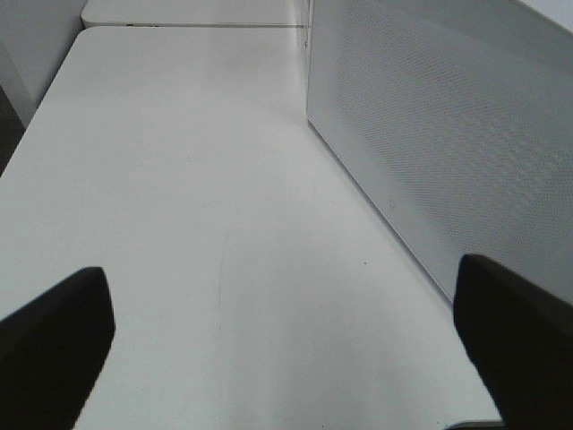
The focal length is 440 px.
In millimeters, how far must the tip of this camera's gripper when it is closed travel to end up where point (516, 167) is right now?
211

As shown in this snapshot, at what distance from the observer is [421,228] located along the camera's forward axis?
0.392 metres

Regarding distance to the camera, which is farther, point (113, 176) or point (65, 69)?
point (65, 69)

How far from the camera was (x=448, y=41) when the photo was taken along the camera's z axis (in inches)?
11.34

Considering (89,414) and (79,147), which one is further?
(79,147)

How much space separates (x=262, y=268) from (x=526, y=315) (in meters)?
0.334

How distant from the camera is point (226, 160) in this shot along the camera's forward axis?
50.5 cm

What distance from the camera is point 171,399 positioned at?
13.40 inches

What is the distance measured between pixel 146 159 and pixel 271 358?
0.884 feet

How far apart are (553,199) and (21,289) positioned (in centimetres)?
42.3

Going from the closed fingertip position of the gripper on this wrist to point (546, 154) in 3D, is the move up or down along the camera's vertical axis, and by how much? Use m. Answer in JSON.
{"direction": "up", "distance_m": 0.054}

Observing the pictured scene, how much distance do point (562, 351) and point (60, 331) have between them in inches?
3.92

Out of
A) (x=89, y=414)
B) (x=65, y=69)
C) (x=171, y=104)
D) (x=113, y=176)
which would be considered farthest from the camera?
(x=65, y=69)

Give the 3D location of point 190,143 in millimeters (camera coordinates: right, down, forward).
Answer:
(-112, -61, 521)

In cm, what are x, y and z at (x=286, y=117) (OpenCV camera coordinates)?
(0.3, -9.7, 55.3)

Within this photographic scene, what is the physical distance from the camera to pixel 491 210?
0.301 m

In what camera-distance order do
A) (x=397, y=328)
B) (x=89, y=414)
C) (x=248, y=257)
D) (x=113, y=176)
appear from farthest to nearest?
(x=113, y=176) > (x=248, y=257) > (x=397, y=328) > (x=89, y=414)

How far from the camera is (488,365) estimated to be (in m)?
0.107

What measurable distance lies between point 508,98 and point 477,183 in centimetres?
6.7

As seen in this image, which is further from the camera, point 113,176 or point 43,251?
point 113,176

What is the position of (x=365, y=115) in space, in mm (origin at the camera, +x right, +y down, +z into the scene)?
(75, -75, 411)

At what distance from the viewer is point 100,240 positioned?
1.420 ft

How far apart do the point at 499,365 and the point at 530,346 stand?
0.015 meters

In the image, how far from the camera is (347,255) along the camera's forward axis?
0.424 m

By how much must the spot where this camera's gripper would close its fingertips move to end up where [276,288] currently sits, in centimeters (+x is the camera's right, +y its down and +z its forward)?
(-0.8, 5.3, 28.1)

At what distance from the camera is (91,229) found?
1.448 feet

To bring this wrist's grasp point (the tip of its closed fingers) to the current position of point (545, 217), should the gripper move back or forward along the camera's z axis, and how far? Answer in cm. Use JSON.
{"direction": "forward", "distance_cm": 14.3}
